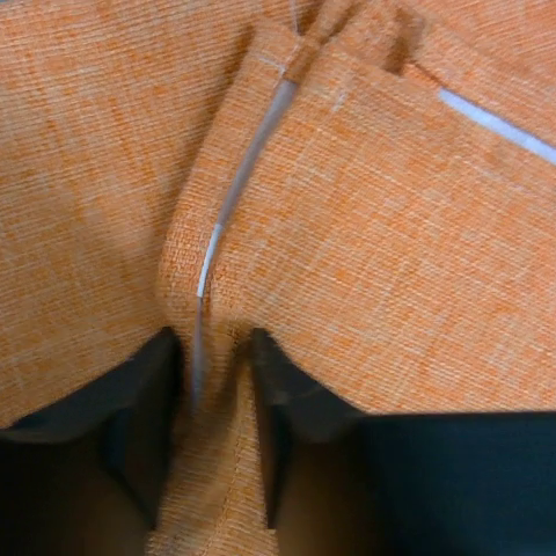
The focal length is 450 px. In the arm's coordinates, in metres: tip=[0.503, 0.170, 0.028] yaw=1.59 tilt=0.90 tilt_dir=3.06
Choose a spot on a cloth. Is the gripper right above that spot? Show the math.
Cloth: pixel (52, 167)
Going straight down, the gripper lands at: (221, 333)
Gap right in the picture ≈ -0.051 m
Gap up in the picture ≈ 0.051 m
Picture right, in the arm's axes = (cos(yaw), sin(yaw)) = (cos(1.59), sin(1.59)) = (-0.019, 1.000)
Picture up, in the arm's axes = (-sin(yaw), cos(yaw)) = (-1.000, -0.019)
Move = gap right * picture right + gap up * picture up = -0.051 * (-0.019, 1.000) + 0.051 * (-1.000, -0.019) = (-0.050, -0.052) m
Target = tip + move = (0.503, 0.170) + (-0.050, -0.052) = (0.453, 0.118) m
Distance to move = sqrt((-0.050)^2 + (-0.052)^2) = 0.072 m
Lined up (within 0.02 m)? 0.072 >= 0.02, so no
